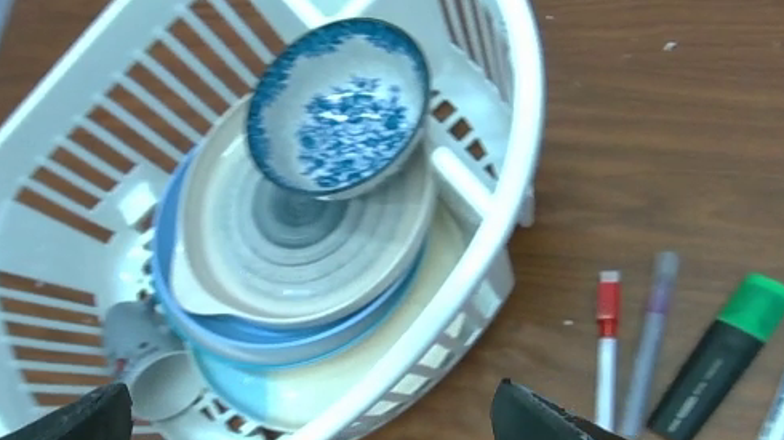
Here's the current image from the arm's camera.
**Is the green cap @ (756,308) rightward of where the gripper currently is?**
Yes

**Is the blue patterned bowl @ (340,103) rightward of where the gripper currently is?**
Yes

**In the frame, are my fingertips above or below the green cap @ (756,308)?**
Below

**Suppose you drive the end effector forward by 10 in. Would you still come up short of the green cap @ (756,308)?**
No

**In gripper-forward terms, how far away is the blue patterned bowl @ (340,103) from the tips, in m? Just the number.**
0.298

